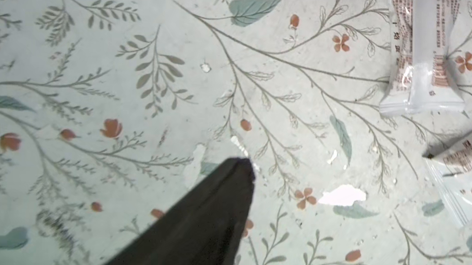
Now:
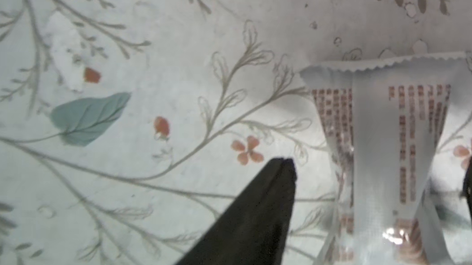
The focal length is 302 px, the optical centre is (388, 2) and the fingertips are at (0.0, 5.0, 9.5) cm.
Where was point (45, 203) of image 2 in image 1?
[206, 62]
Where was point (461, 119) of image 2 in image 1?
[461, 40]
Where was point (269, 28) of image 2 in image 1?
out of view
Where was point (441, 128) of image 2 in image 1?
[456, 16]
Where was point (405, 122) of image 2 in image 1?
[439, 7]
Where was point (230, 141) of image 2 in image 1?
[332, 36]
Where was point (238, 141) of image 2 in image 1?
[336, 36]
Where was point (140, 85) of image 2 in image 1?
out of view
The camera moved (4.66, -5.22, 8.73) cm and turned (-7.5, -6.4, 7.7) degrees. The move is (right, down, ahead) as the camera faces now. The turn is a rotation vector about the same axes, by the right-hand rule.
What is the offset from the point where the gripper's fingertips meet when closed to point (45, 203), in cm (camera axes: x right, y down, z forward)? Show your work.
Same point in image 1: (206, 62)
Lens distortion: small
Without the rotation = (206, 62) rotated by (7.5, 6.4, -7.7) degrees = (259, 39)
Parallax in x = 259 - 45 = 214 px
Pixels from centre = 259 - 388 = -129 px
Depth = (focal length * move right - pixels from centre * move ahead) / parallax = (302 * 4.66 - (-129) * 8.73) / 214 = (1407.32 - (-1126.17)) / 214 = 2533.49 / 214 = 11.8 cm
Right of the camera: about -13.5 cm
Down from the camera: about 7.4 cm
From the fingertips = (right, down, depth) - fingertips = (-13.5, 7.4, 11.8) - (0.0, 5.0, 9.5) = (-13.5, 2.4, 2.3) cm
Between the fingers? no
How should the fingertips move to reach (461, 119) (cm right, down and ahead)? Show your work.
Same point in image 1: (461, 40)
Lens distortion: small
Without the rotation = (461, 40) rotated by (7.5, 6.4, -7.7) degrees = (499, -12)
Parallax in y = -12 - 119 = -131 px
Pixels from centre = -12 - 2 = -14 px
Depth = (focal length * move down - pixels from centre * move ahead) / parallax = (302 * (-5.22) - (-14) * 8.73) / (-131) = (-1576.44 - (-122.22)) / (-131) = -1454.22 / (-131) = 11.1 cm
Right of the camera: about 2.7 cm
Down from the camera: about 4.0 cm
From the fingertips = (right, down, depth) - fingertips = (2.7, 4.0, 11.1) - (0.0, 5.0, 9.5) = (2.7, -1.0, 1.6) cm
Between the fingers? no
